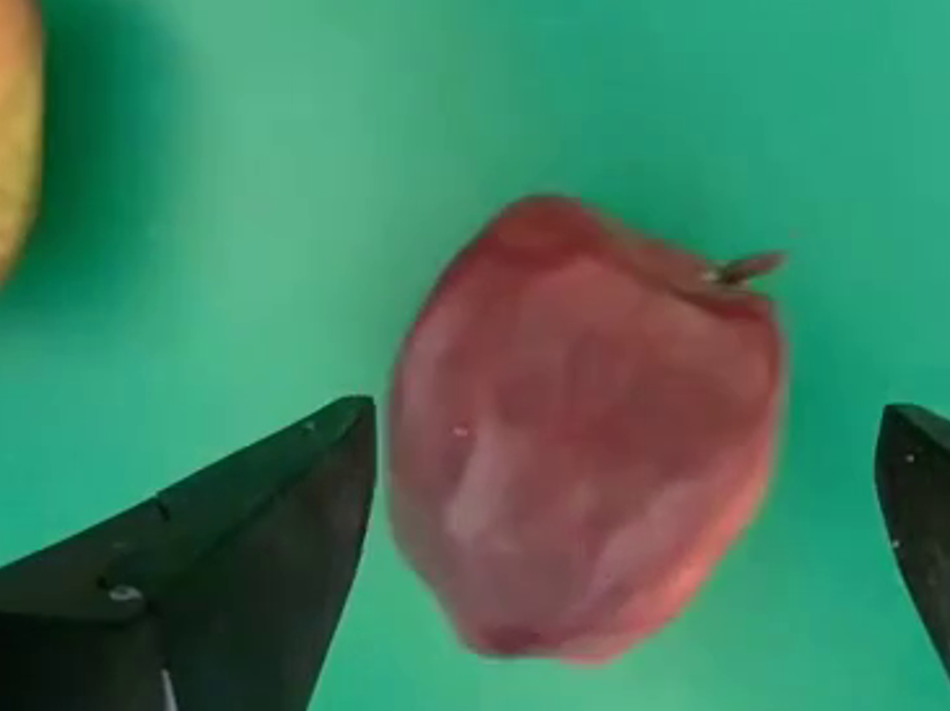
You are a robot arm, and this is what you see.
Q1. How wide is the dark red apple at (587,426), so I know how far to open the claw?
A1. 6.0 centimeters.

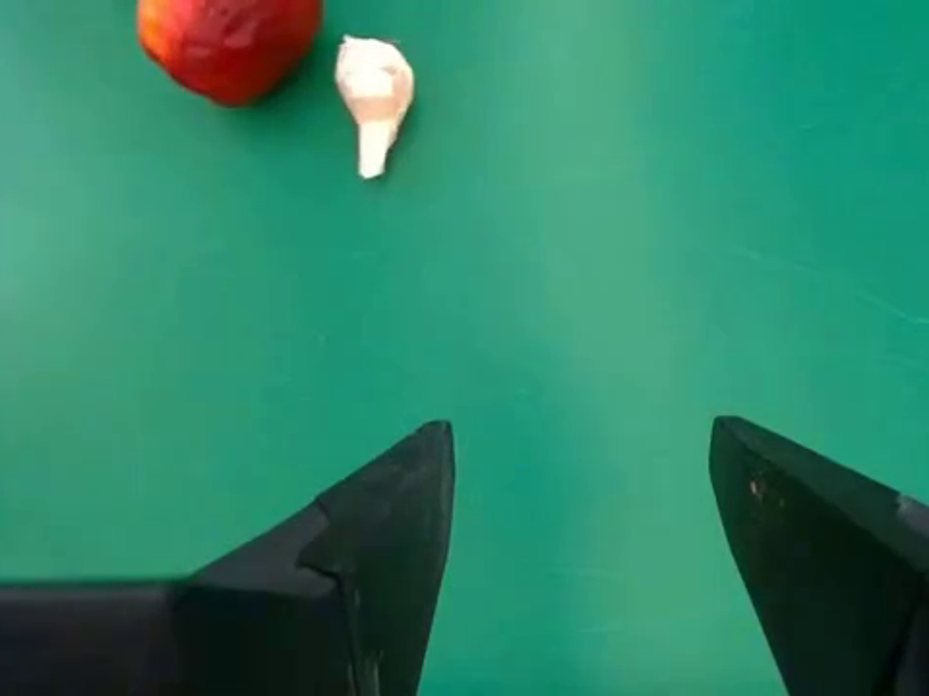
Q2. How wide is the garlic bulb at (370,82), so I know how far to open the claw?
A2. 3.2 centimeters.

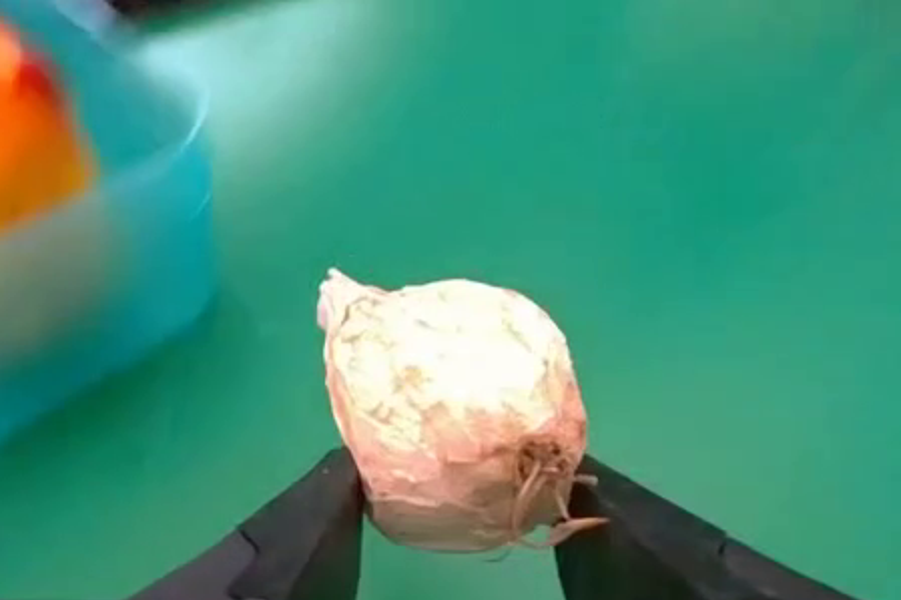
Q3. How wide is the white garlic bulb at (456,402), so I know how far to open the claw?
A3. 3.4 centimeters.

